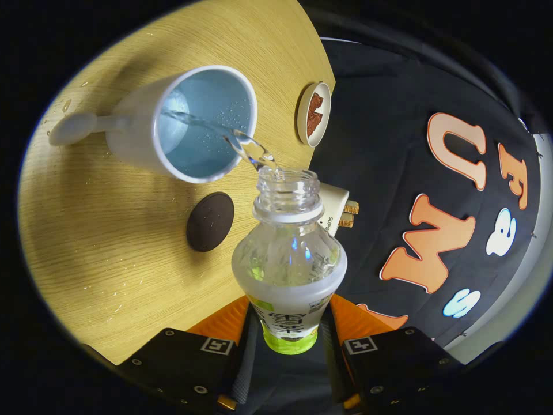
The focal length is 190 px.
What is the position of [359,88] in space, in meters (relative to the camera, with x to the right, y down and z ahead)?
(0.314, -0.552, 0.553)

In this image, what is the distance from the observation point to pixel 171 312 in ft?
0.834

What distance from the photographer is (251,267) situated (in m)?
0.087

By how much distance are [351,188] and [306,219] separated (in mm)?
583

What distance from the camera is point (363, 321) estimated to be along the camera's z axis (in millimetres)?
84

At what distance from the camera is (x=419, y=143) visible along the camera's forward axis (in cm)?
49.1

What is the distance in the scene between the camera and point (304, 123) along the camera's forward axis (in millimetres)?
388

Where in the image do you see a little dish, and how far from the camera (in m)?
(313, 113), 0.441 m

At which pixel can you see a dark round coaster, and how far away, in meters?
(209, 221), 0.287 meters

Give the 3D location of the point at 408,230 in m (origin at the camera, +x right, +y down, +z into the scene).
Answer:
(0.449, 0.088, 0.531)

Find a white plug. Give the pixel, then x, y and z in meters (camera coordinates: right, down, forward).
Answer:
(337, 208), at (0.118, 0.003, 0.354)

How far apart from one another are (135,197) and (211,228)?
15.1 cm

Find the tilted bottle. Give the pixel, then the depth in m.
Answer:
(289, 259), 0.083 m

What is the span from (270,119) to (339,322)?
374mm

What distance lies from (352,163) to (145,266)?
0.648 m

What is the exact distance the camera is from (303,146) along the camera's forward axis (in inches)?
20.61

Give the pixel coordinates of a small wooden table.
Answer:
(108, 242)

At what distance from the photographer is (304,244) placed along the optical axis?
85 mm

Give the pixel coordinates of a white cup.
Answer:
(188, 129)

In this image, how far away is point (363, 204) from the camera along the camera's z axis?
59.2cm

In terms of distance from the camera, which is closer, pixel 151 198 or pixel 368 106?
pixel 151 198

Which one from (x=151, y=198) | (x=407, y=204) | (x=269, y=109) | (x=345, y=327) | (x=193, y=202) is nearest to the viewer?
(x=345, y=327)

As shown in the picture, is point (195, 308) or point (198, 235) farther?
point (195, 308)
